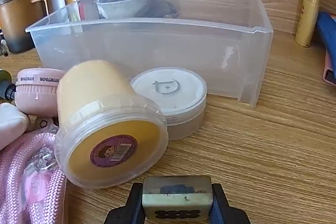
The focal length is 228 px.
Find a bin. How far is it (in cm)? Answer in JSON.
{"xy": [157, 45], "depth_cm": 18.8}
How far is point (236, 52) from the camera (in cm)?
17.3
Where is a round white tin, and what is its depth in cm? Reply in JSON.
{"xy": [171, 96], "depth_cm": 17.3}
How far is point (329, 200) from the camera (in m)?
0.14
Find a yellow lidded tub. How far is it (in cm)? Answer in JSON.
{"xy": [109, 129], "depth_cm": 10.6}
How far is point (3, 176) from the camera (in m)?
0.13
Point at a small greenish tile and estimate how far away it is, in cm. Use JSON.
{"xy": [177, 197], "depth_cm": 10.6}
